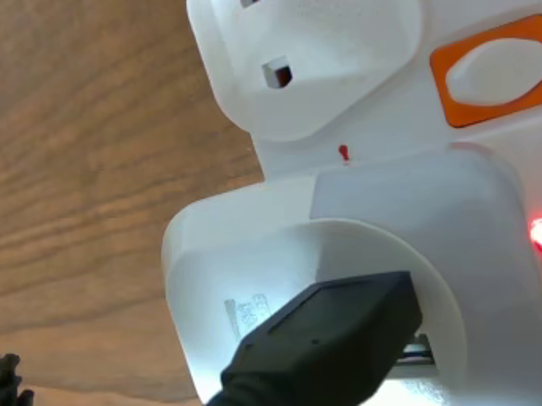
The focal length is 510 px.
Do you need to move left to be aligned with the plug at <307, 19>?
Nope
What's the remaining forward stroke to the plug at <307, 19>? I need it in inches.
1.4 in
